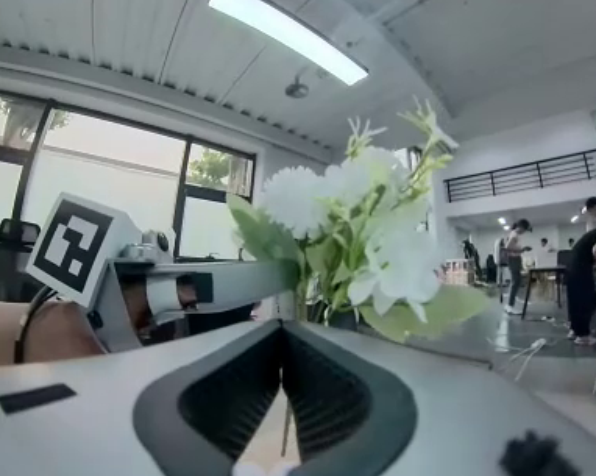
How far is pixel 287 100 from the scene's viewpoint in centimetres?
235.1

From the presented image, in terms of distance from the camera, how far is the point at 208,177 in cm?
277.5

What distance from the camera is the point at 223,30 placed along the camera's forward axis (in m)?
1.368

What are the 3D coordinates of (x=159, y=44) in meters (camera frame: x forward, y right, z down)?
(1.429, -1.208, -1.659)

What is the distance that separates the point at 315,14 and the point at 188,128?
1.908 m

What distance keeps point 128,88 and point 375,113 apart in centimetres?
280.5

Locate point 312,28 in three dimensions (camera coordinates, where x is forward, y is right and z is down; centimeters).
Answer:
(109.9, 10.9, -126.7)

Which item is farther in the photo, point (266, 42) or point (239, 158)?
point (239, 158)

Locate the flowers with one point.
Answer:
[368,209]

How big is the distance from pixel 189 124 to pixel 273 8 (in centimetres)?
179.0

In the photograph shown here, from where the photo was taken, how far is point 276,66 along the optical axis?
1808mm

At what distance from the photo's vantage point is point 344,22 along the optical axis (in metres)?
1.298

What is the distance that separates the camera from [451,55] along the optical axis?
1.468m

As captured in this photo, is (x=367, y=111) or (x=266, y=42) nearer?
(x=266, y=42)

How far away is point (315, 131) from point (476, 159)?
6107mm

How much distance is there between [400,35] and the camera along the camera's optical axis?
1.362m

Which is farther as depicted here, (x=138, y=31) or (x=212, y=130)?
(x=212, y=130)

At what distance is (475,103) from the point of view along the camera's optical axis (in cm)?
196.4
